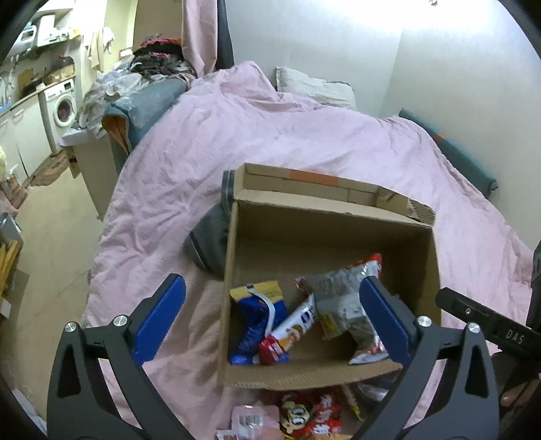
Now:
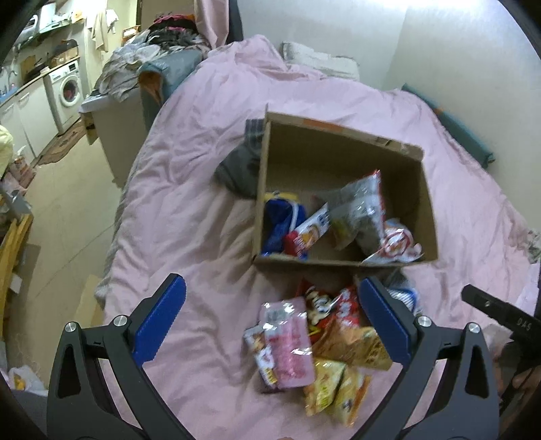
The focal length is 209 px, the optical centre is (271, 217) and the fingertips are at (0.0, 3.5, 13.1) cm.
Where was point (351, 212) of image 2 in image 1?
[341, 309]
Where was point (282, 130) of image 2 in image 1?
[254, 210]
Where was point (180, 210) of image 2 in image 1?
[146, 291]
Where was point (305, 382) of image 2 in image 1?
out of view
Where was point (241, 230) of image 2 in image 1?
[213, 320]
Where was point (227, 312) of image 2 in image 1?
[196, 413]
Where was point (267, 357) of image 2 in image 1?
out of view
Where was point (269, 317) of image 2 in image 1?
[242, 421]
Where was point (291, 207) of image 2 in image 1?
[267, 308]
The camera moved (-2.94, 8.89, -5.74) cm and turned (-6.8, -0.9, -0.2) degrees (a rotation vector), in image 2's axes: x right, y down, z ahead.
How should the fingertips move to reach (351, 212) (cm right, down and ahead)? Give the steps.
Match in image 1: (341, 309)
Lens distortion: too large to triangulate
Depth ≈ 28.4 cm
Right of the camera ≈ 11.4 cm
Down from the camera ≈ -0.7 cm
From the fingertips = (right, down, depth) − fingertips = (11.4, -0.7, 28.4) − (0.0, 3.5, 13.1) = (11.4, -4.2, 15.3) cm
Between the fingers? no
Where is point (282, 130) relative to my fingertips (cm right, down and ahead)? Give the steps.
Match in image 1: (254, 210)
Lens distortion: too large to triangulate
Depth ≈ 27.7 cm
Right of the camera ≈ 1.5 cm
Down from the camera ≈ -12.2 cm
From the fingertips = (right, down, depth) − fingertips = (1.5, -12.2, 27.7) − (0.0, 3.5, 13.1) = (1.5, -15.7, 14.6) cm
Between the fingers? no
